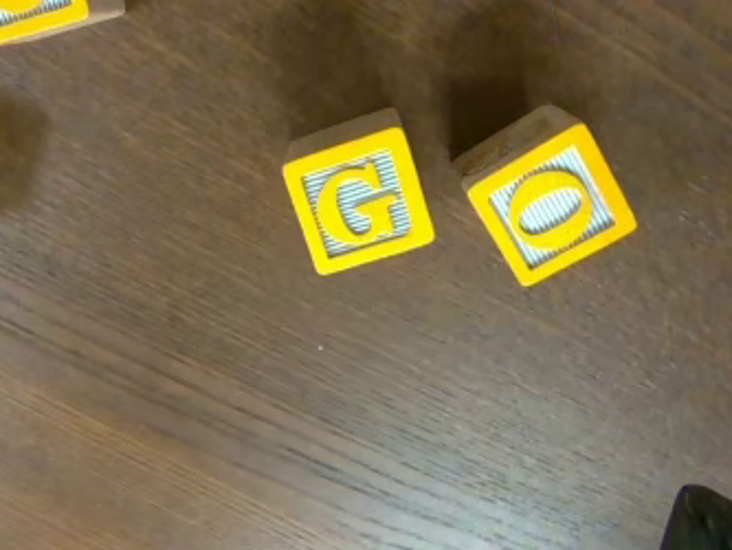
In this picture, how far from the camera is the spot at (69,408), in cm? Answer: ~23.2 cm.
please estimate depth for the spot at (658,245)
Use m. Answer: ~0.214 m.
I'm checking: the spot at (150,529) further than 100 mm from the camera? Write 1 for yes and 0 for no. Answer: 1
